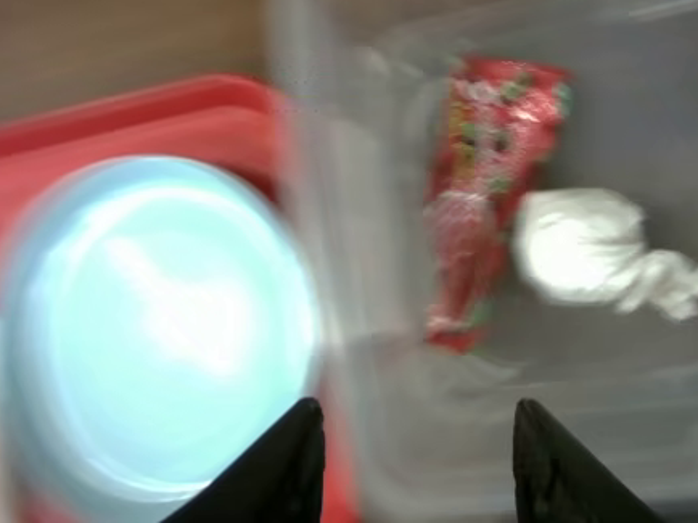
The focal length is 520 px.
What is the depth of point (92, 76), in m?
0.287
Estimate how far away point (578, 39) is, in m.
0.240
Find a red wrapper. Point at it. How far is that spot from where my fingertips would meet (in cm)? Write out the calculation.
Where the fingertips would meet: pixel (417, 423), depth ~ 9.5 cm
Red wrapper: pixel (510, 94), depth ~ 23.3 cm
Ahead = object depth - fingertip depth = 23.3 - 9.5 = 13.8 cm
Right of the fingertips ~ 4.1 cm
Down from the fingertips ~ -9.6 cm
Distance = sqrt(ahead**2 + right**2 + down**2) = sqrt(13.8**2 + 4.1**2 + (-9.6)**2) = 17.3 cm
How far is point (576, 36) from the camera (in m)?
0.240
